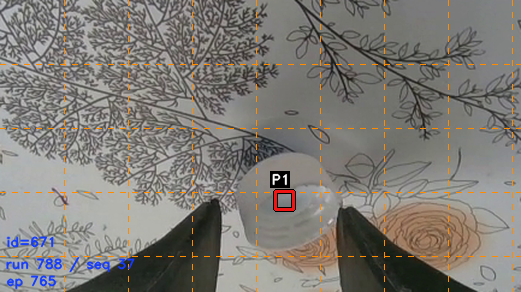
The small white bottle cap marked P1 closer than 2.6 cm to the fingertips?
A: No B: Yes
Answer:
B: Yes
